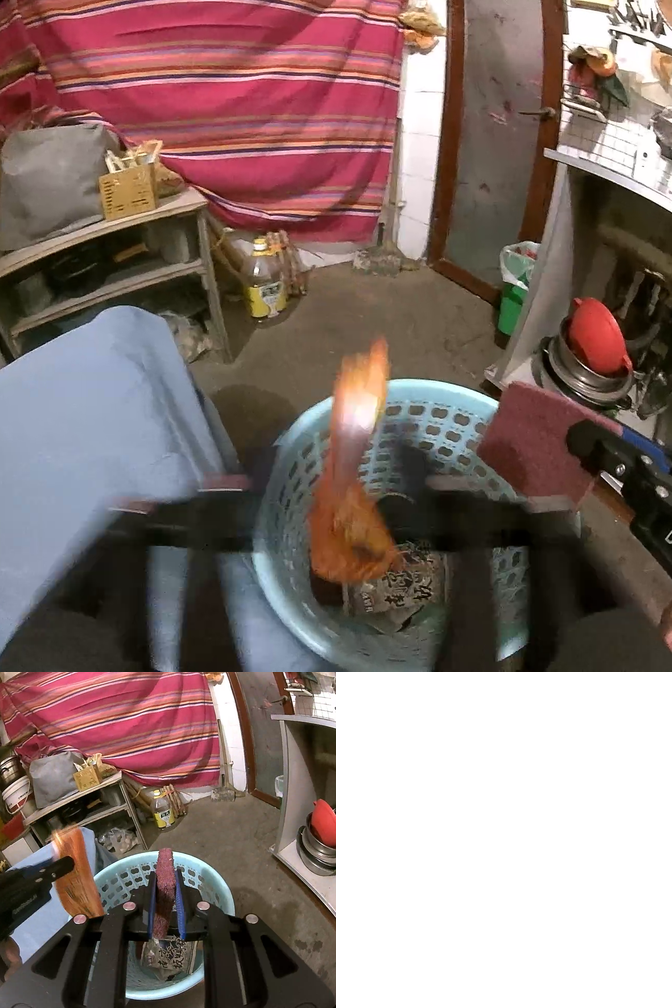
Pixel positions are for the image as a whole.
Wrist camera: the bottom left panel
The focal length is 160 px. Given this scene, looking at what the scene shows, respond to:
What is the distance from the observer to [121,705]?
88.6cm

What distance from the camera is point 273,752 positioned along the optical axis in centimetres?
95.4

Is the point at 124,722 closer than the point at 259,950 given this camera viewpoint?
No

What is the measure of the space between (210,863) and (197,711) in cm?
129.3

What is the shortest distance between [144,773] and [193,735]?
570 millimetres

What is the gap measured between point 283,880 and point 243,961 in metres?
0.876

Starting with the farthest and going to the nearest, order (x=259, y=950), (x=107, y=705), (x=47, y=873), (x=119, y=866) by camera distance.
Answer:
(x=107, y=705)
(x=119, y=866)
(x=47, y=873)
(x=259, y=950)

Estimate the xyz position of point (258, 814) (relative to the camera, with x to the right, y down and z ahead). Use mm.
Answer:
(777, -215, 1206)

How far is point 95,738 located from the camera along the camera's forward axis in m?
0.983

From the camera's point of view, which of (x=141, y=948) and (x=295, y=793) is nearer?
(x=141, y=948)

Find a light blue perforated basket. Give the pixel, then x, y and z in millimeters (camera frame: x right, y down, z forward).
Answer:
[117,879], at (-100, 78, 299)

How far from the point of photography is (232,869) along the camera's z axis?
85.8 centimetres

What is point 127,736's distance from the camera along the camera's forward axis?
105.6 centimetres

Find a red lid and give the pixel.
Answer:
[326,840]

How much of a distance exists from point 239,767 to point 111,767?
49.42 inches

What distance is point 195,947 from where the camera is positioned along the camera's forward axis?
0.276 meters

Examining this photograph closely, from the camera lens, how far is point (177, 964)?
0.266 meters

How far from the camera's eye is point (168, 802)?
125.5 centimetres

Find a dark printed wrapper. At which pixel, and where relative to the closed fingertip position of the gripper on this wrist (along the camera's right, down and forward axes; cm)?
[166, 956], offset (0.1, 22.2, 15.1)

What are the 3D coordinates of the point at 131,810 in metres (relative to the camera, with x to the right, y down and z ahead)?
(-0.238, -0.196, 1.010)
